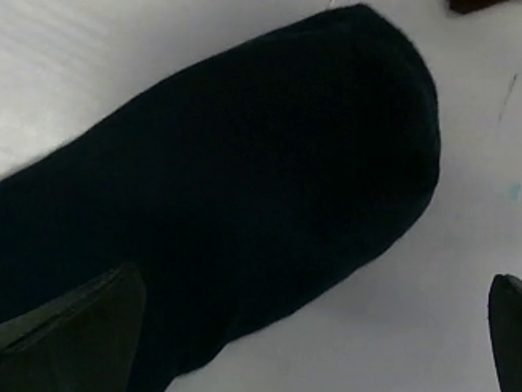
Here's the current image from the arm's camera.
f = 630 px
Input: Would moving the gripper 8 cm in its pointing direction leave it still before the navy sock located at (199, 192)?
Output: No
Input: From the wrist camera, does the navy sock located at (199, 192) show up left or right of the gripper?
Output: Left
